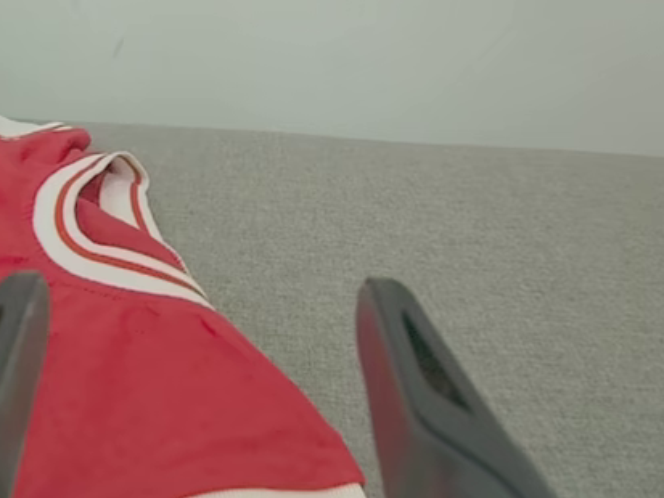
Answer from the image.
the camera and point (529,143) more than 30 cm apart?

Yep

